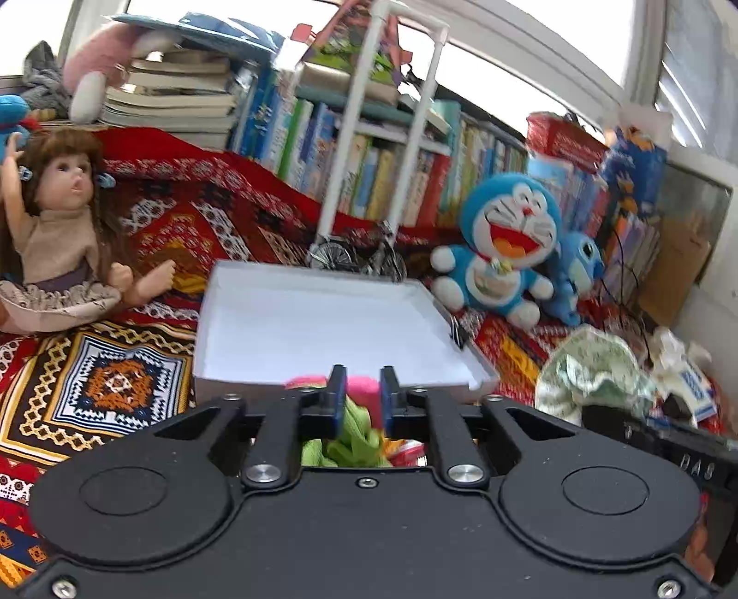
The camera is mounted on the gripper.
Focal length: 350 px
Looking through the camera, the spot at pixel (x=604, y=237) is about 73 centimeters away.
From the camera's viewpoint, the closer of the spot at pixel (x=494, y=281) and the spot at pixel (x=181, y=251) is the spot at pixel (x=181, y=251).
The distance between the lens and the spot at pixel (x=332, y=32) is 45 centimeters.
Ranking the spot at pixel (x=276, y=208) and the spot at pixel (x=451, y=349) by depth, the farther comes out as the spot at pixel (x=276, y=208).
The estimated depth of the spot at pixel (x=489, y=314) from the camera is 56 centimeters.
